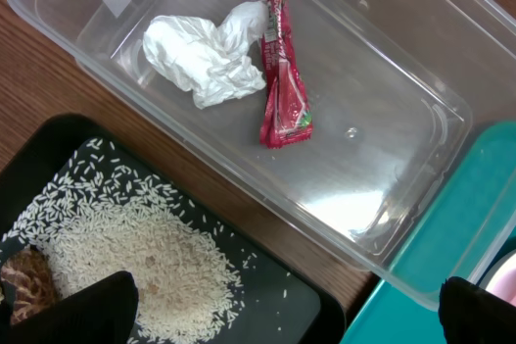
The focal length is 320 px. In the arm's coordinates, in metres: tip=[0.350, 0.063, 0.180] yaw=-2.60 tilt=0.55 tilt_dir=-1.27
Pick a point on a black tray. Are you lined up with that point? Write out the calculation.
Black tray: pixel (39, 161)
Spot straight below the gripper: (257, 230)
Gap right in the image ≈ -0.164 m
Gap up in the image ≈ 0.053 m
Image right, in the arm's axes = (cos(yaw), sin(yaw)) = (cos(-2.60), sin(-2.60)) = (-0.857, -0.516)
Image up, in the arm's axes = (-sin(yaw), cos(yaw)) = (0.516, -0.857)
Move = gap right × image right + gap up × image up = -0.164 × (-0.857, -0.516) + 0.053 × (0.516, -0.857) = (0.168, 0.039) m
Target = tip + move = (0.350, 0.063) + (0.168, 0.039) = (0.518, 0.102) m
Length of the move = √(0.168² + 0.039²) = 0.172 m
Lined up (within 0.02 m)? 0.172 ≥ 0.02, so no
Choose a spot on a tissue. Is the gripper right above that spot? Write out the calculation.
Tissue: pixel (196, 52)
Spot straight below the gripper: (257, 230)
Gap right in the image ≈ -0.047 m
Gap up in the image ≈ 0.129 m
Image right, in the arm's axes = (cos(yaw), sin(yaw)) = (cos(-2.60), sin(-2.60)) = (-0.857, -0.516)
Image up, in the arm's axes = (-sin(yaw), cos(yaw)) = (0.516, -0.857)
Move = gap right × image right + gap up × image up = -0.047 × (-0.857, -0.516) + 0.129 × (0.516, -0.857) = (0.107, -0.086) m
Target = tip + move = (0.350, 0.063) + (0.107, -0.086) = (0.457, -0.023) m
Length of the move = √(0.107² + (-0.086)²) = 0.137 m
Lined up (within 0.02 m)? 0.137 ≥ 0.02, so no
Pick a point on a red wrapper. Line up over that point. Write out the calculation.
Red wrapper: pixel (287, 122)
Spot straight below the gripper: (257, 230)
Gap right in the image ≈ 0.021 m
Gap up in the image ≈ 0.090 m
Image right, in the arm's axes = (cos(yaw), sin(yaw)) = (cos(-2.60), sin(-2.60)) = (-0.857, -0.516)
Image up, in the arm's axes = (-sin(yaw), cos(yaw)) = (0.516, -0.857)
Move = gap right × image right + gap up × image up = 0.021 × (-0.857, -0.516) + 0.090 × (0.516, -0.857) = (0.028, -0.088) m
Target = tip + move = (0.350, 0.063) + (0.028, -0.088) = (0.378, -0.025) m
Length of the move = √(0.028² + (-0.088)²) = 0.092 m
Already lined up (within 0.02 m)? 0.092 ≥ 0.02, so no
